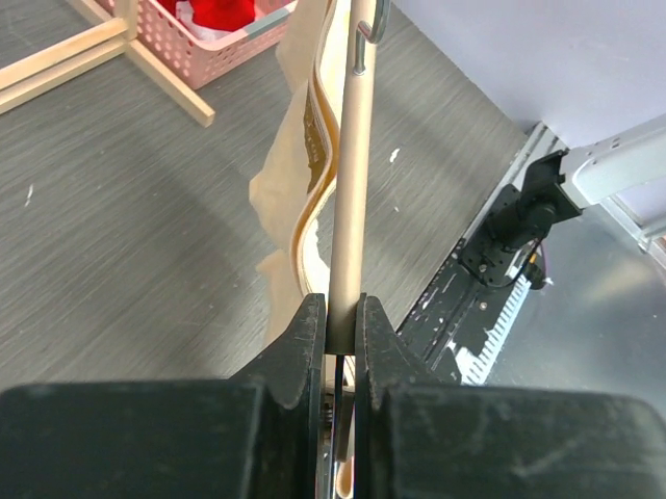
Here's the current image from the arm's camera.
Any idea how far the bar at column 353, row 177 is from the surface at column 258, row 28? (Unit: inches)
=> approx. 18.2 inches
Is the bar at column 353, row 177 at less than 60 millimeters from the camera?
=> no
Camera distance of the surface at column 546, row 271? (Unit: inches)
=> approx. 27.1 inches
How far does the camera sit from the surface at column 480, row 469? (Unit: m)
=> approx. 0.030 meters
